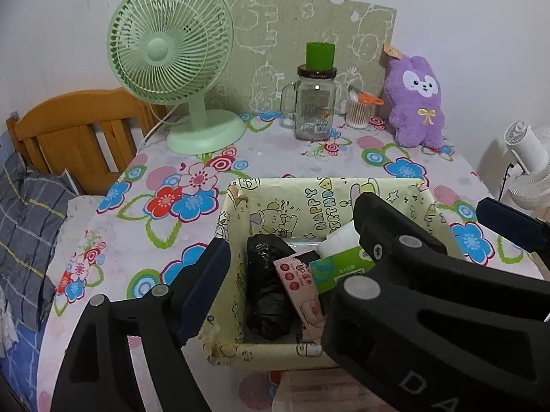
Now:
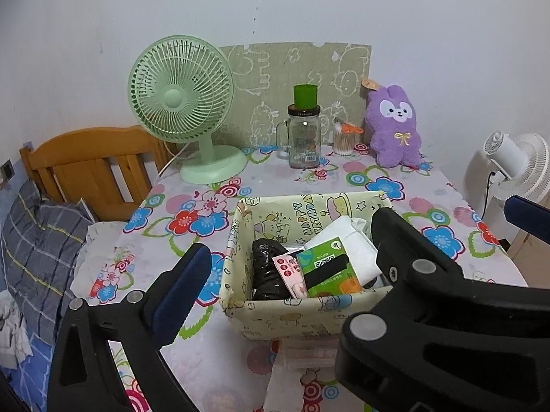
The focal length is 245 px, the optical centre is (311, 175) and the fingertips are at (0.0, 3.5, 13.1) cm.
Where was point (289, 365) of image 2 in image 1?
[295, 410]
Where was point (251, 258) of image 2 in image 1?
[245, 261]
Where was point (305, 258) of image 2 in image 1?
[321, 270]
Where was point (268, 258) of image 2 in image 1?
[268, 262]
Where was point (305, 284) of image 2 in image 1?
[319, 302]
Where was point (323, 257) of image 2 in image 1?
[347, 271]
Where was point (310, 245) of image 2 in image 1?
[328, 250]
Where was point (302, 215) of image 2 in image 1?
[316, 205]
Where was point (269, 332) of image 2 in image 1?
[268, 368]
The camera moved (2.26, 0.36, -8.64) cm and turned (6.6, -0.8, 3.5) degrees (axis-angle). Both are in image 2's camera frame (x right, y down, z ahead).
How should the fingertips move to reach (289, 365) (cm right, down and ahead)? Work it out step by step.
In image 1: (295, 410)
Lens distortion: too large to triangulate
Depth ≈ 18.2 cm
Right of the camera ≈ -2.2 cm
Down from the camera ≈ 18.3 cm
Offset = (right, down, depth) − fingertips = (-2.2, 18.3, 18.2) − (0.0, 3.5, 13.1) = (-2.2, 14.8, 5.1) cm
Between the fingers? no
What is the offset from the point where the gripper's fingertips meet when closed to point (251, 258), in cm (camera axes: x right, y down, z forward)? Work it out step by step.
In image 1: (245, 261)
Lens distortion: small
With the camera's turn undone = (245, 261) rotated by (-6.6, 0.8, -3.5) degrees = (252, 298)
Shift in y = 298 − 258 = 40 px
Pixels from centre = 298 − 175 = 123 px
Depth = (focal length × move down − pixels from centre × move ahead) ÷ shift = (245 × 0.36 − 123 × (-8.64)) ÷ 40 = (88.2 − (-1062.72)) ÷ 40 = 1150.92 ÷ 40 = 28.8 cm
Right of the camera ≈ -7.6 cm
Down from the camera ≈ 10.4 cm
Offset = (right, down, depth) − fingertips = (-7.6, 10.4, 28.8) − (0.0, 3.5, 13.1) = (-7.6, 6.9, 15.7) cm
Between the fingers? no
